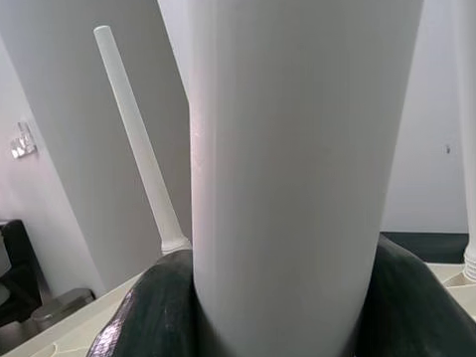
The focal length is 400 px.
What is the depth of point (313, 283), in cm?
6.4
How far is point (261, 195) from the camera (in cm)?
6.1
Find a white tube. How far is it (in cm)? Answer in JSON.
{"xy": [301, 68], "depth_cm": 5.6}
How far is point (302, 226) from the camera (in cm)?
6.1
